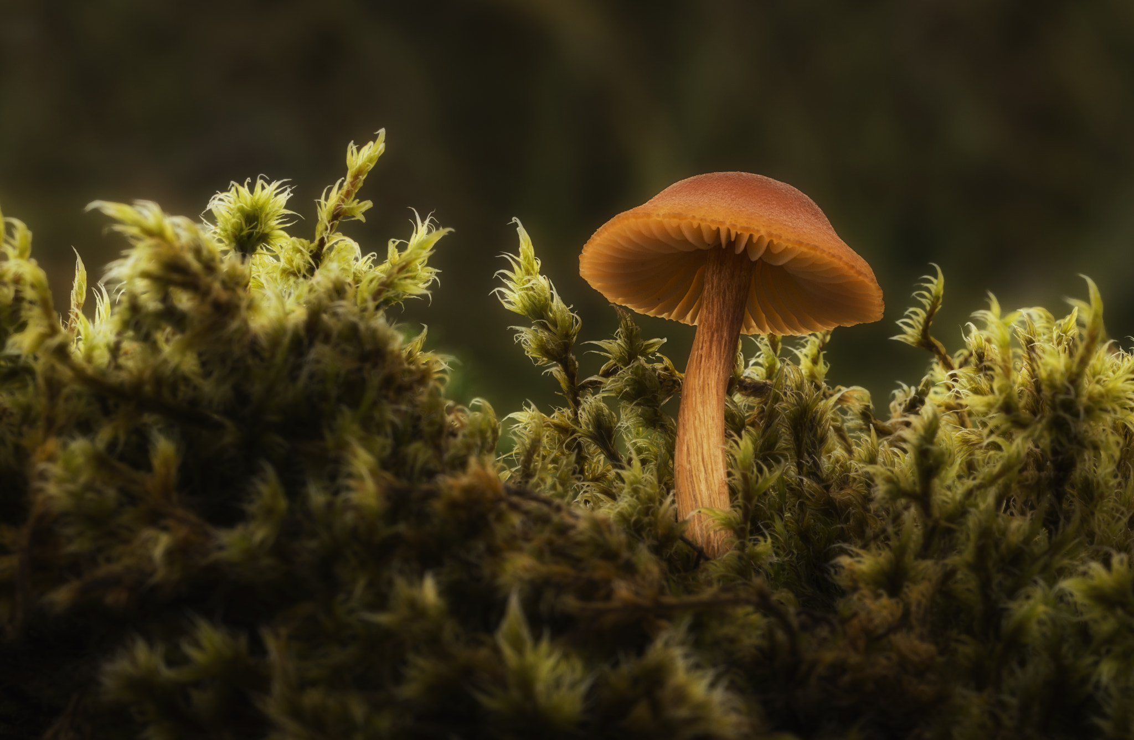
- Does the mushroom measure less than 8 cm from side to side?
a. No b. Yes
- b. Yes
- In the real world, how long is the mushroom stem?
a. 12 cm b. 6 cm c. 3 cm d. 2 cm
- c. 3 cm
- How far does the mushroom lie from the point of view of this shot?
a. 21 cm b. 5 cm c. 10 cm d. 2 cm
- c. 10 cm
